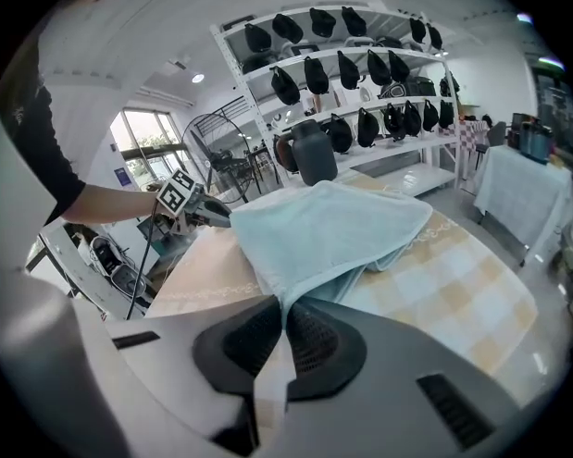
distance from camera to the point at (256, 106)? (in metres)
0.699
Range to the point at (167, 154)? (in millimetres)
3591
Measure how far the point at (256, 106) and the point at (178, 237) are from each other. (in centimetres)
328.6
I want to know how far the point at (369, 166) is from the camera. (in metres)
1.554
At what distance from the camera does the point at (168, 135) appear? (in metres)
3.728
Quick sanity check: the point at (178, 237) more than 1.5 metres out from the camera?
Yes
